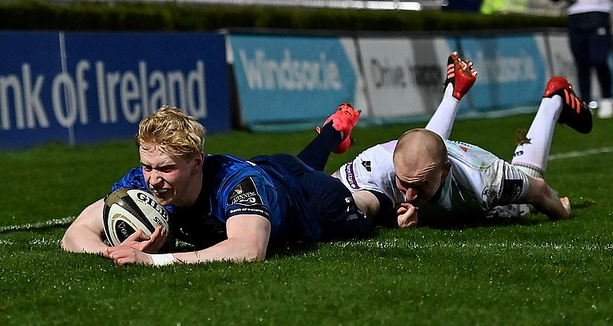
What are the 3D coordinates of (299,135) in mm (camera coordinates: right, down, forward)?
(-101, -417, 15062)

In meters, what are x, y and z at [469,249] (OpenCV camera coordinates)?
(0.93, 0.50, 5.77)

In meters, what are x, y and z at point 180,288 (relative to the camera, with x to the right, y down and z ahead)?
(-0.58, 0.58, 4.62)

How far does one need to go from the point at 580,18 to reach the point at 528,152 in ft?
31.6

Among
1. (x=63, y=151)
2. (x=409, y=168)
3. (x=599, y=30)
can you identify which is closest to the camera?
(x=409, y=168)

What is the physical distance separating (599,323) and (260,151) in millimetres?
8691

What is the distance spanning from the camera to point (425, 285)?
4672 mm

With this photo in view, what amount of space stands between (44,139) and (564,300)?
9345 mm

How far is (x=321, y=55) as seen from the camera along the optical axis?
16.8 meters

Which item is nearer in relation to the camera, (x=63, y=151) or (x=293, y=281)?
(x=293, y=281)

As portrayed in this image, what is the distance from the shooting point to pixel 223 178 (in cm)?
537

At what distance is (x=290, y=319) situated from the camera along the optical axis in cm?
411

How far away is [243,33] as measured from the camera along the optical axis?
15688mm

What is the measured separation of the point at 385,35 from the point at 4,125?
7.86 meters

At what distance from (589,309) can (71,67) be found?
9738mm

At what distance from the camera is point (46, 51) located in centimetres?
1270

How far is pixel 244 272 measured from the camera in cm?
490

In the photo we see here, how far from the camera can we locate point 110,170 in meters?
10.6

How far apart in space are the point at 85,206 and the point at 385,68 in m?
10.3

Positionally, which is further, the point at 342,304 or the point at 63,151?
the point at 63,151

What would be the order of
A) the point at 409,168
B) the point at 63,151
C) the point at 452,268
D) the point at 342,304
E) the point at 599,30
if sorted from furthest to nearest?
the point at 599,30 > the point at 63,151 > the point at 409,168 > the point at 452,268 > the point at 342,304

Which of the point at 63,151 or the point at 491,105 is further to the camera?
the point at 491,105

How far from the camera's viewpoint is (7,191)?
363 inches
